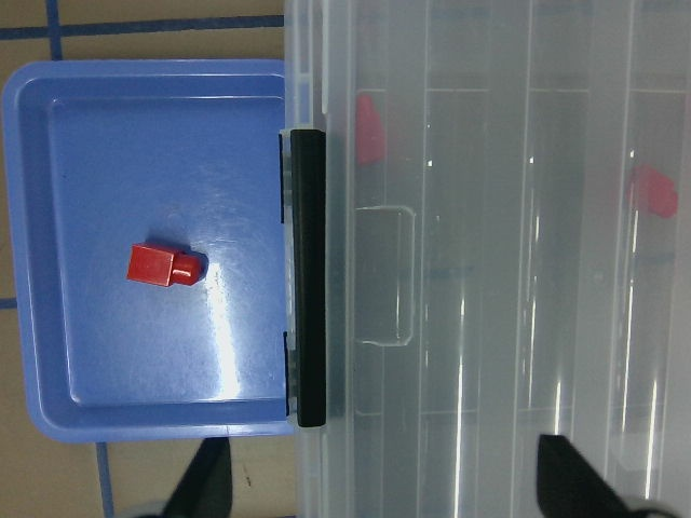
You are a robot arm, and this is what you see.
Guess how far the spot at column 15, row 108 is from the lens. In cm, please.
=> approximately 41.8 centimetres
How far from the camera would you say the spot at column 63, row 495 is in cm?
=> approximately 48.0 centimetres
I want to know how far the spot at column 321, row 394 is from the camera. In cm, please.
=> approximately 30.4 centimetres
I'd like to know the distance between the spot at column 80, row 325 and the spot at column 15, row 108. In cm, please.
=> approximately 19.7 centimetres
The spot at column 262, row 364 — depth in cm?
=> approximately 47.5 centimetres
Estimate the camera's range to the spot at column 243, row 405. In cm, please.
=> approximately 47.5 centimetres
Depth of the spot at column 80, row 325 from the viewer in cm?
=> approximately 46.4 centimetres
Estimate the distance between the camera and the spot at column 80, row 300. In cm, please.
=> approximately 46.2 centimetres
